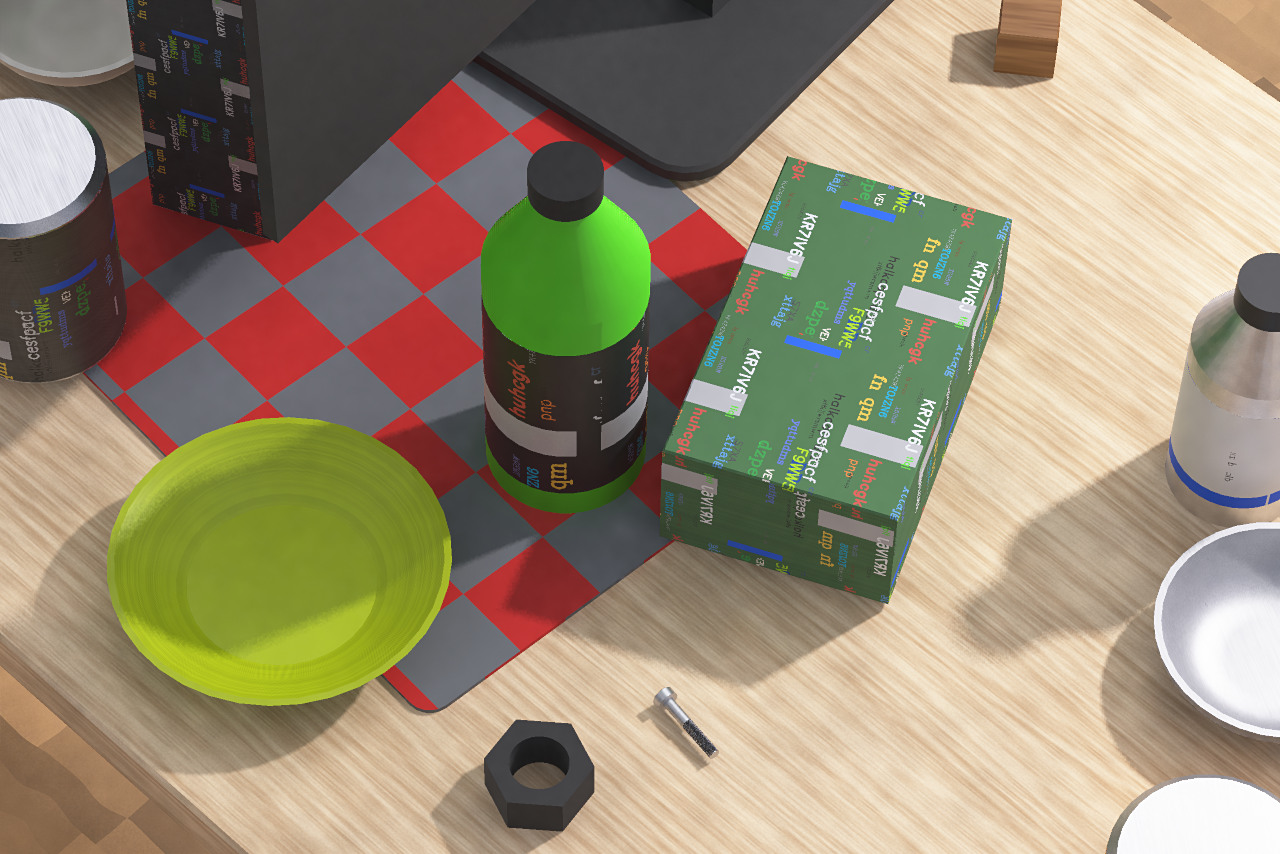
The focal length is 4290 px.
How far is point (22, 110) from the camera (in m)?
1.781
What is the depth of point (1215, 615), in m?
1.774
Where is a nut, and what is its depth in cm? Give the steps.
Pixel: (535, 749)
Edges: (484, 771), (594, 779)
Apparent size = √((594 - 484)² + (779 - 771)²) = 110 px
True size ≈ 4.4 cm
Depth = focal length · true size / apparent size = 4290 · 4.4 / 110 = 171.6 cm
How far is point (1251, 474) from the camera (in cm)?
177.2
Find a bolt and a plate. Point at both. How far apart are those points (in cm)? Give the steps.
Bolt: pixel (684, 720), depth ≈ 173.9 cm
Plate: pixel (279, 561), depth ≈ 178.2 cm
Gap across the image ≈ 17.9 cm
Depth gap = 178.2 - 173.9 = 4.3 cm
Straight-line distance = √(gap across the image² + depth gap²) = √(17.9² + 4.3²) = 18.4 cm
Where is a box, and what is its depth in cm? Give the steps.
Pixel: (834, 379)
Edges: (761, 565), (902, 189)
Apparent size = √((902 - 761)² + (565 - 189)²) = 402 px
True size ≈ 17.4 cm
Depth = focal length · true size / apparent size = 4290 · 17.4 / 402 = 185.7 cm
